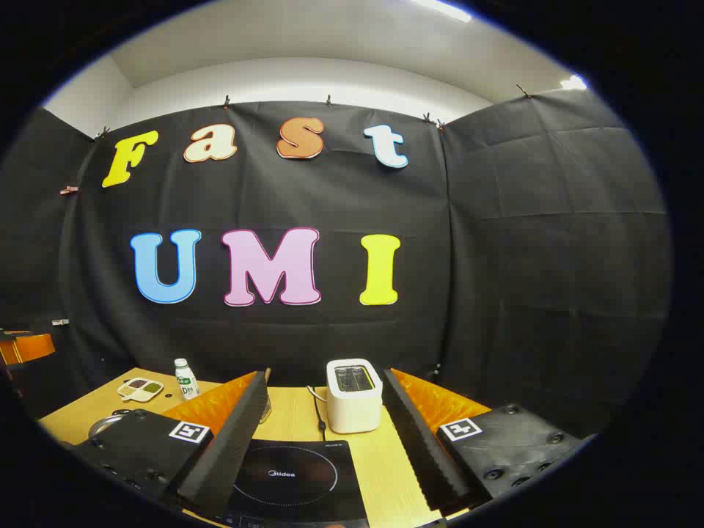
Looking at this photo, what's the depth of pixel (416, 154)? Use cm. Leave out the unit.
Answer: 114
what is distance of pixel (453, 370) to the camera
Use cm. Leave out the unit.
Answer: 98
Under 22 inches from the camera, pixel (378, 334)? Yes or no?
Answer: No.
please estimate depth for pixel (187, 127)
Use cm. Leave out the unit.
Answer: 78
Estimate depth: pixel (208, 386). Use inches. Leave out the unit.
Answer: 25
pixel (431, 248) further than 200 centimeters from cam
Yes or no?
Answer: No.
